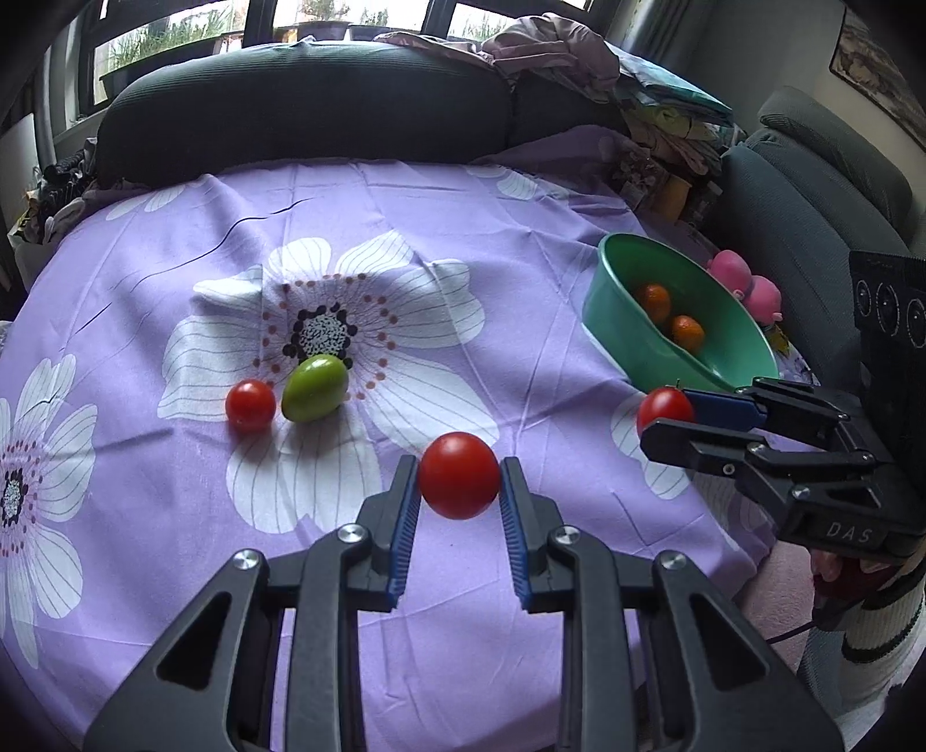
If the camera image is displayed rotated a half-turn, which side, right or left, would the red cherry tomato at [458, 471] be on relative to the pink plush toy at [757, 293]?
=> Right.
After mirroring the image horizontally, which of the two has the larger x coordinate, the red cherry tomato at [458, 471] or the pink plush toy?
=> The red cherry tomato.
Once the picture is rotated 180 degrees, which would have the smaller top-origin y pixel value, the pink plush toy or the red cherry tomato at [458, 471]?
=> The red cherry tomato.
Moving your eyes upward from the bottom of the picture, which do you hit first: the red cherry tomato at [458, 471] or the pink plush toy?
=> The red cherry tomato.
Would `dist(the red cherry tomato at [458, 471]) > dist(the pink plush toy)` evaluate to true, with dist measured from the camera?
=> No.
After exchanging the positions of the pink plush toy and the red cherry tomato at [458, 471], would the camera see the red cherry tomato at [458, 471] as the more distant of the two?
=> Yes.
